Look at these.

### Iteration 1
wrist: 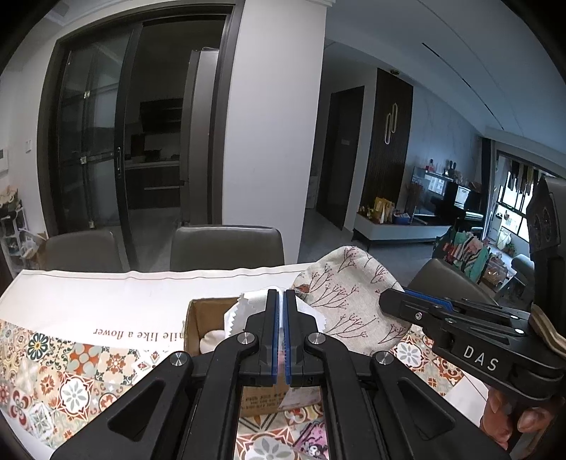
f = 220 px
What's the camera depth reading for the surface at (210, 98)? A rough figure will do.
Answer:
Approximately 1.12 m.
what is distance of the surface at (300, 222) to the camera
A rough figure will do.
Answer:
Around 1.57 m.

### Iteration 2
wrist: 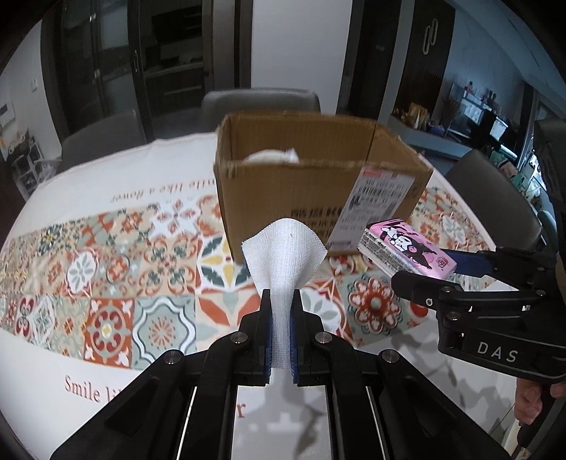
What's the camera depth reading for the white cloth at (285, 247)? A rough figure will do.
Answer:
Roughly 0.14 m from the viewpoint.
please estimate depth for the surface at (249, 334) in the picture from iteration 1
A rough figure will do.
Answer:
Around 0.08 m.
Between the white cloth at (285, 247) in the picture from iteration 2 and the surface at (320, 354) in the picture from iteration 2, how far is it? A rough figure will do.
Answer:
Just about 0.08 m.
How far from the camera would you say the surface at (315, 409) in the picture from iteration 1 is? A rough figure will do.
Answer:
Roughly 0.28 m from the viewpoint.
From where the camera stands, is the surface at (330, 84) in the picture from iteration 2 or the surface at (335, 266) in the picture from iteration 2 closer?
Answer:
The closer one is the surface at (335, 266) in the picture from iteration 2.
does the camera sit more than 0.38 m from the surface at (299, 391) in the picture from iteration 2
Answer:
no
